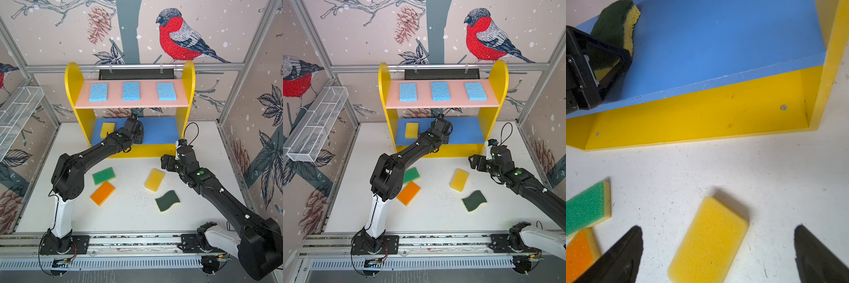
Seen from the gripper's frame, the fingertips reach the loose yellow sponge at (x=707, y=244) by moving 0.013 m to the left, 0.139 m down and 0.082 m forward.
